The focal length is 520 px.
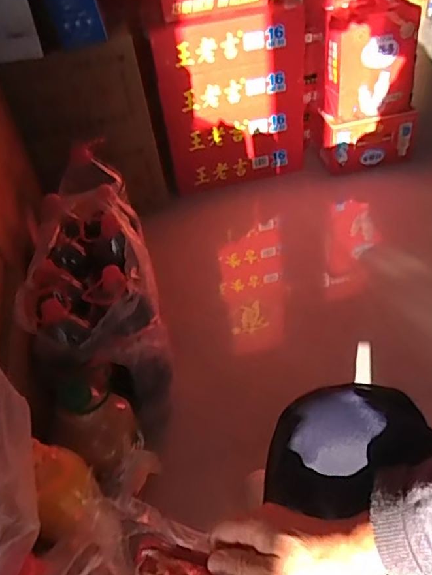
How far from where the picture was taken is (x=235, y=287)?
77.35 inches

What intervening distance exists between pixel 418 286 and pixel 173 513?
747 mm

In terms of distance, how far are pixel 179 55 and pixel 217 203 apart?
49.9cm

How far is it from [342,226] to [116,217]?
3.247 ft

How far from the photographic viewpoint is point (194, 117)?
1.440 m

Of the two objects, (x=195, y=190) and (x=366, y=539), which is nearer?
(x=366, y=539)

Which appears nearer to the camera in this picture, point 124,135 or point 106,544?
point 106,544

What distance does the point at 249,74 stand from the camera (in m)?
1.418

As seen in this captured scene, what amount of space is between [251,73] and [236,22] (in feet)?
0.496

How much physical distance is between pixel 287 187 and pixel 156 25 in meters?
0.612

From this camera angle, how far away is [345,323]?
1.188 m

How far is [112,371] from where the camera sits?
2.936ft

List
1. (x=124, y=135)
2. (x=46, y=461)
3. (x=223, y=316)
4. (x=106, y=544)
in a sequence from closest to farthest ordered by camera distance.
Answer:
(x=106, y=544)
(x=46, y=461)
(x=124, y=135)
(x=223, y=316)

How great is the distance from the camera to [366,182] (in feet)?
4.978

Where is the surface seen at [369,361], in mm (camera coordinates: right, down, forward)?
(320, 152, 1078)

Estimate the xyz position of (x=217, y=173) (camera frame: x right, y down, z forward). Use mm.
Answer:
(5, -352, 1585)

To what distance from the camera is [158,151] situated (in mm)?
1457

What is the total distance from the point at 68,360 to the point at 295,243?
1161 millimetres

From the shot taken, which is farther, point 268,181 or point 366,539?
point 268,181

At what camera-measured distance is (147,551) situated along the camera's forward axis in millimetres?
426

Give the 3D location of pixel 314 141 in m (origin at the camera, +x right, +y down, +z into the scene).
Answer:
(0.336, -0.497, 1.732)

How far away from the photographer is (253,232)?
177.6 cm

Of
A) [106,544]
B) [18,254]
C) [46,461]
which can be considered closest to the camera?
[106,544]
